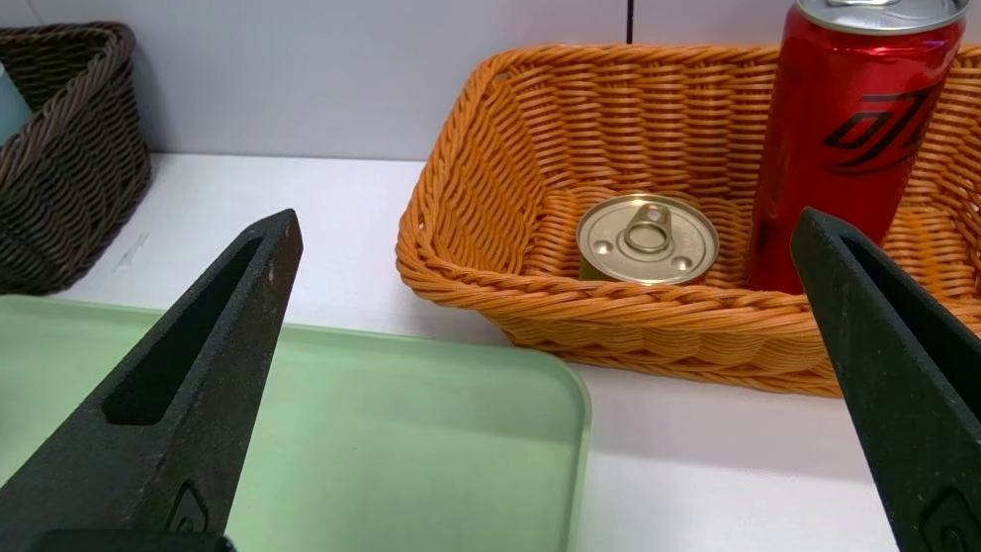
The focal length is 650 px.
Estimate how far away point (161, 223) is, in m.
0.44
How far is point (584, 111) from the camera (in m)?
0.38
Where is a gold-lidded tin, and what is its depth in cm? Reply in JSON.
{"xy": [648, 241], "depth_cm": 30.5}
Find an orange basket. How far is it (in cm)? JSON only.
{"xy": [586, 123], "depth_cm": 38.0}
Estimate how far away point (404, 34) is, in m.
0.39
